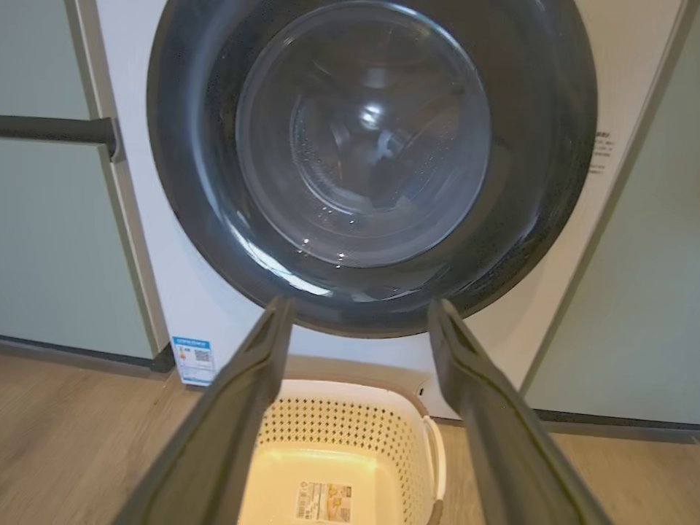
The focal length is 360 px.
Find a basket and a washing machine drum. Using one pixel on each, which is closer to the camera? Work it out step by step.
Basket: at (348, 450), depth ≈ 59.4 cm
Washing machine drum: at (375, 126), depth ≈ 42.0 cm
Depths: 42.0 < 59.4
Answer: washing machine drum
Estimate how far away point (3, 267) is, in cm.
57.2
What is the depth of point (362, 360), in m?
0.588
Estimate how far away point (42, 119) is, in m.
0.440
